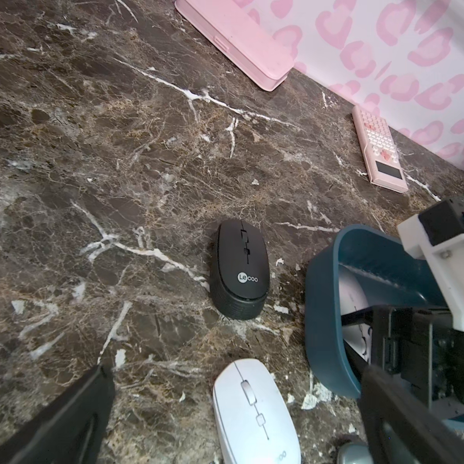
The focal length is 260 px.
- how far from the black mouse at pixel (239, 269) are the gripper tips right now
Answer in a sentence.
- Right now, the black mouse at pixel (239, 269) is 148 millimetres from the gripper tips.
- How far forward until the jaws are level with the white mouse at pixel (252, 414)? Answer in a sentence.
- Counting only the direction the gripper points, the white mouse at pixel (252, 414) is ahead of the jaw tips by 57 millimetres.
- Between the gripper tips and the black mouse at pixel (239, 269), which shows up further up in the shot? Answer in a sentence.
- The black mouse at pixel (239, 269) is further up in the shot.
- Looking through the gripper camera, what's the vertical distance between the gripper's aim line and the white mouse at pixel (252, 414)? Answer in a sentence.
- On the wrist cam picture, the white mouse at pixel (252, 414) is away from where the fingers aim, vertically, by 121 millimetres down.
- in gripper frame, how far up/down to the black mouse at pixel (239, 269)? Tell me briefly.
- The gripper should go 51 millimetres down.
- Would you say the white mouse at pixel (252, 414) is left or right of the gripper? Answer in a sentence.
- From the hand's current position, the white mouse at pixel (252, 414) is to the right.
